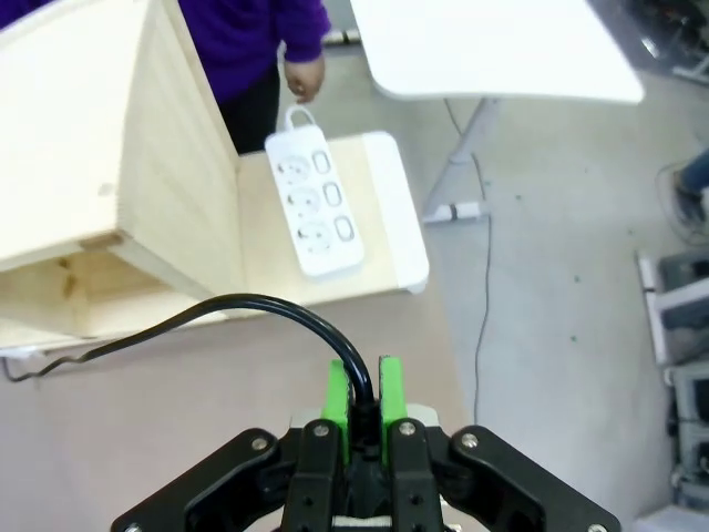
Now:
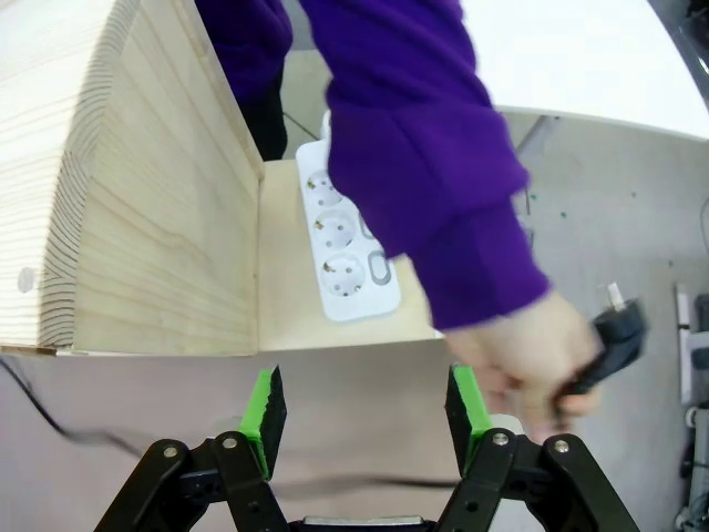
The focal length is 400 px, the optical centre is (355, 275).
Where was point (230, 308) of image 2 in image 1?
[224, 266]
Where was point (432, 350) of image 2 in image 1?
[397, 302]
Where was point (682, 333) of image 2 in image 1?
[649, 296]
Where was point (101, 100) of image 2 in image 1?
[142, 86]
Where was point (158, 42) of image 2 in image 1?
[167, 52]
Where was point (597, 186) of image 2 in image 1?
[549, 167]
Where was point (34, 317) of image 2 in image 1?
[112, 211]
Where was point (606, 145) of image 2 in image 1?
[555, 128]
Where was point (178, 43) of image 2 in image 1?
[178, 54]
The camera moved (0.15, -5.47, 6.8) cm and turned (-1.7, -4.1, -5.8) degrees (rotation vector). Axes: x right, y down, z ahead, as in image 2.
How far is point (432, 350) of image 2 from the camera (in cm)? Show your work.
Same point in image 1: (397, 302)
Lens distortion: small
Corrected for the turn = (397, 302) rotated by (1.7, 4.1, 5.8) degrees = (424, 296)
Disparity in y = 296 − 350 = -54 px
Pixels from centre = 296 − 275 = 21 px
Depth = (focal length × move down − pixels from centre × move ahead) / disparity = (400 × (-5.47) − 21 × 6.8) / (-54) = (-2188 − 142.8) / (-54) = -2330.8 / (-54) = 43.2 cm
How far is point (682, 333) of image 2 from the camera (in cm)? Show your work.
Same point in image 1: (649, 296)
Lens distortion: too large to triangulate
Depth by eye ≈ 128.5 cm
